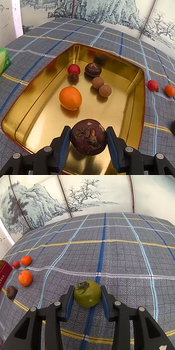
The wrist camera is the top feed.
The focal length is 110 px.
Comparing the checked tabletop at x=46, y=42 with the orange at x=70, y=97, the nearer to the camera is the orange.
The estimated distance from the gold tin tray at x=140, y=91 to the checked tabletop at x=46, y=42 is 0.325 m.
